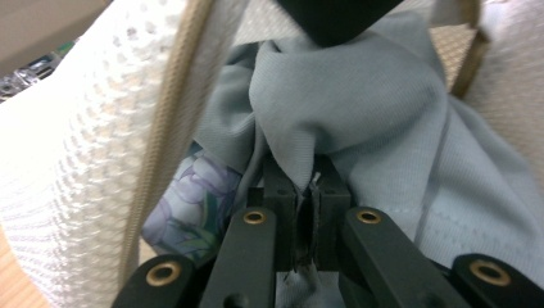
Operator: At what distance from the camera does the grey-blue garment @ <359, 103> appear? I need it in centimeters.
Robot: around 8.3 centimeters
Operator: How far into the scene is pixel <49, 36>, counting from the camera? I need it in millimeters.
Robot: around 1200 millimeters
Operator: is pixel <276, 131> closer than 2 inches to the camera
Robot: no
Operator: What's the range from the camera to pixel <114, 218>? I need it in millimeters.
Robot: around 72 millimeters
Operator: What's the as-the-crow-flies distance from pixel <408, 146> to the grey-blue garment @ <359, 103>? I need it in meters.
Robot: around 0.020 meters
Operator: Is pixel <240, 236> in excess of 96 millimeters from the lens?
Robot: no
